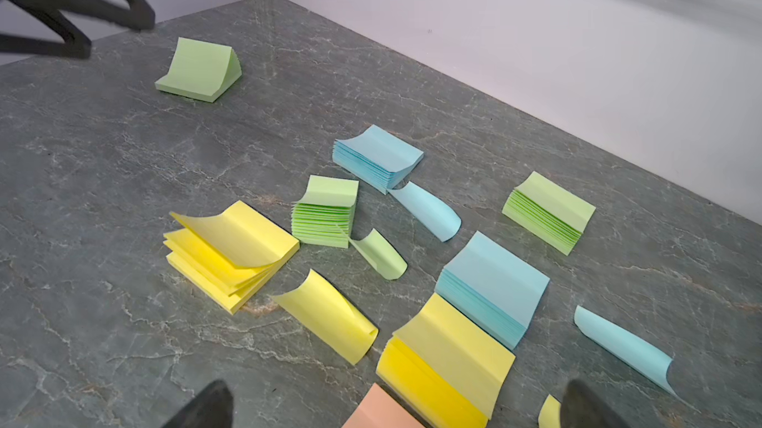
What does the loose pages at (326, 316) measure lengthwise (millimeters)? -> About 77 mm
